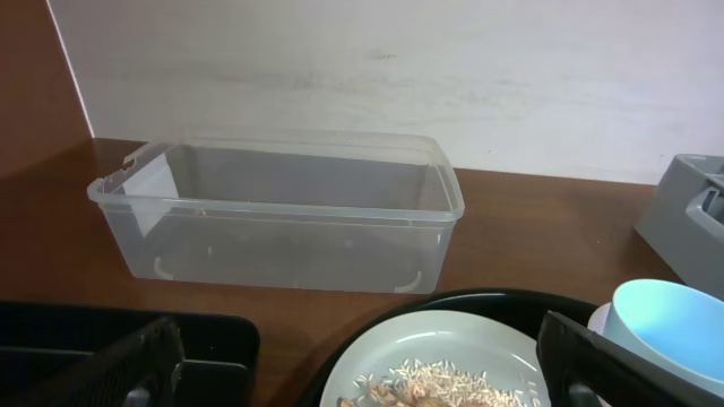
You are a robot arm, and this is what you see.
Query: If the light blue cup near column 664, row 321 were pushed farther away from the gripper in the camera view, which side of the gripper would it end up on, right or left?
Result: right
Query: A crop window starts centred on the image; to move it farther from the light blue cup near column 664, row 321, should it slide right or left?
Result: left
